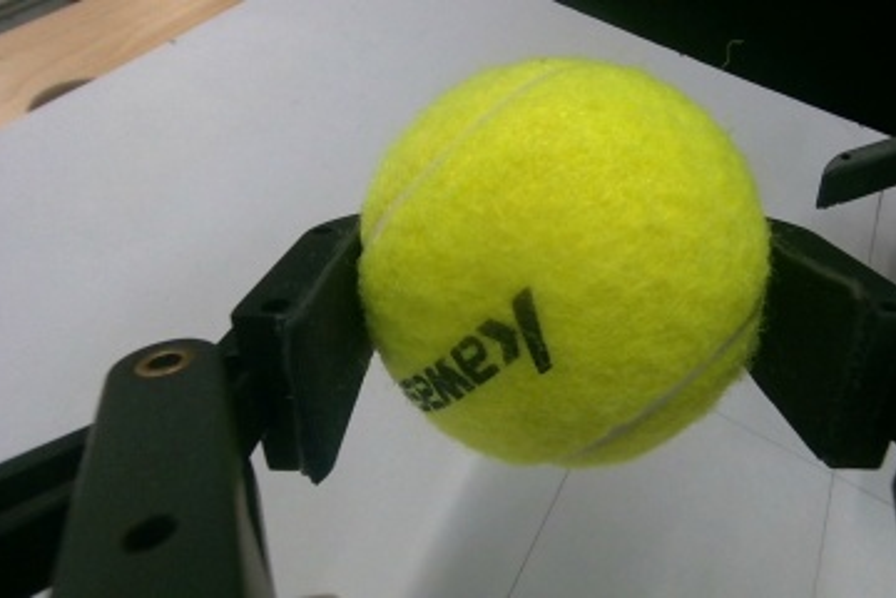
Depth of the tennis ball at column 563, row 223 from the viewer (inches)?
Answer: 3 inches.
Would you say the tennis ball at column 563, row 223 is wider than 1 inch? Yes or no?
Answer: Yes.
